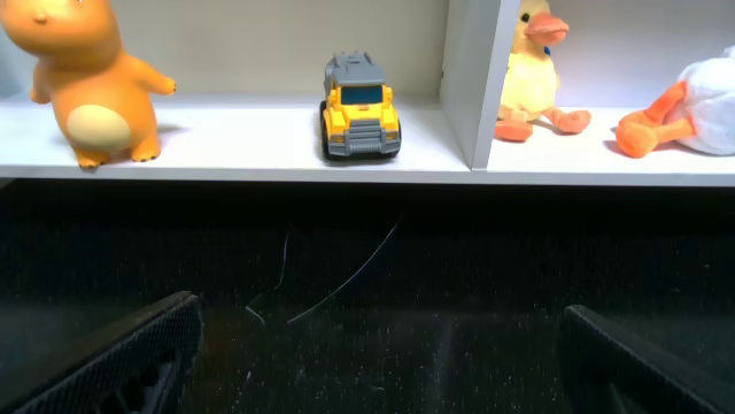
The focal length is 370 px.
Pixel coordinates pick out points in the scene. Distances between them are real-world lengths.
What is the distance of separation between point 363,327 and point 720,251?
347 millimetres

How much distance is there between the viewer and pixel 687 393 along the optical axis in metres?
0.060

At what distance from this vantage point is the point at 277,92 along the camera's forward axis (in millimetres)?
461

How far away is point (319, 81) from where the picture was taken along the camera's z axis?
45.2 centimetres

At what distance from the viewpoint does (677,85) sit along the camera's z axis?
0.307m

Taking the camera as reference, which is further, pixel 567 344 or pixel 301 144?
pixel 301 144

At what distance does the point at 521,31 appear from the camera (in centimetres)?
33.0

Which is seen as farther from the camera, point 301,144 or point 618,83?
point 618,83

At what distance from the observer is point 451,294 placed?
0.307 meters

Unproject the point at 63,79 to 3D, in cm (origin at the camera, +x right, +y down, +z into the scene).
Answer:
(-20.8, -9.0, 26.0)

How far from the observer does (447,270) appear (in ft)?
1.085

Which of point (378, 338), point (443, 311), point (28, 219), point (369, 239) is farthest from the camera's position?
point (28, 219)

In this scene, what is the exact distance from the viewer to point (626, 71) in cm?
40.5

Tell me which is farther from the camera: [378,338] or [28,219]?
[28,219]

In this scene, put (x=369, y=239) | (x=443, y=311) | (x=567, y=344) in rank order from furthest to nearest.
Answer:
(x=369, y=239)
(x=443, y=311)
(x=567, y=344)

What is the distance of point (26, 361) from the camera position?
25.7cm

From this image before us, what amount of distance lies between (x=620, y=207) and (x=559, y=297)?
181 millimetres

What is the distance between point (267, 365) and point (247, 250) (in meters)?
0.130

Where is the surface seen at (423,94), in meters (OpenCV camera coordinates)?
(0.077, -0.137, 0.451)

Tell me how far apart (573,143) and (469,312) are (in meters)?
0.186

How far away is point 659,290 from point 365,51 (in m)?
0.370

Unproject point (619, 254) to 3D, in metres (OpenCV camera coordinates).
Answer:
(0.243, 0.044, 0.345)

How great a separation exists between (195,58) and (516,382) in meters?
0.462
